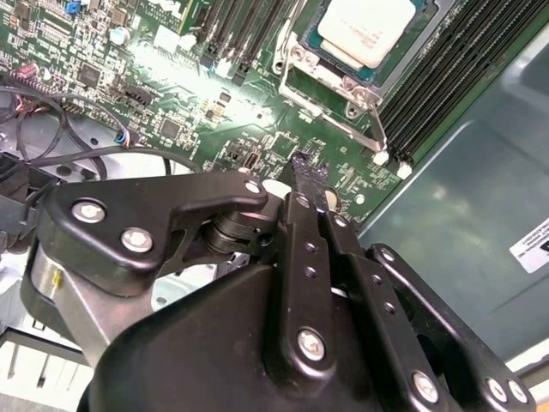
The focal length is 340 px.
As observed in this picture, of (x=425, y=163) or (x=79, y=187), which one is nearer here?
(x=79, y=187)

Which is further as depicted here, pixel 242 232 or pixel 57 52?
pixel 57 52

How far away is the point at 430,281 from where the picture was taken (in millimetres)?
187

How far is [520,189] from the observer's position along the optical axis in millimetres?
163

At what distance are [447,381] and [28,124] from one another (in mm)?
280

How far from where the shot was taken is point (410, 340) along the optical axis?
7.7 centimetres

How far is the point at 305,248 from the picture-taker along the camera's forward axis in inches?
3.64

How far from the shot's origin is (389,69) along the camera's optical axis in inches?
8.16

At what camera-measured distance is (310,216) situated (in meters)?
0.12

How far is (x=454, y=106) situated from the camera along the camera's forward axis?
0.22m

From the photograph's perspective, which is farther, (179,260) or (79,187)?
(179,260)

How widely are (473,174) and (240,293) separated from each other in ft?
0.57

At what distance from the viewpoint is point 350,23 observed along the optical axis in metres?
0.19

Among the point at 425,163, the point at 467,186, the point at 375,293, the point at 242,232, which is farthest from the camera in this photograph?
the point at 425,163

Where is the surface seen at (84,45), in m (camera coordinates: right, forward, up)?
(-0.116, 0.207, 0.097)

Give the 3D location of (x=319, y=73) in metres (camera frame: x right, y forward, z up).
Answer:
(0.028, 0.207, 0.080)

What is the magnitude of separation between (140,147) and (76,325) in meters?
0.19

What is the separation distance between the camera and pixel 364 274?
3.70 inches

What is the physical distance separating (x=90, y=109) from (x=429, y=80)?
0.728 feet

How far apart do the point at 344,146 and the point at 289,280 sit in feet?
0.58

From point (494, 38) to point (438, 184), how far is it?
0.295 feet

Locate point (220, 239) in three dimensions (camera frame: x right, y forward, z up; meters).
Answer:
(-0.017, 0.109, -0.011)

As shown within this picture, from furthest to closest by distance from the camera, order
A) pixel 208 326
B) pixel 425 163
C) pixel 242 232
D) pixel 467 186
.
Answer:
pixel 425 163 → pixel 467 186 → pixel 242 232 → pixel 208 326
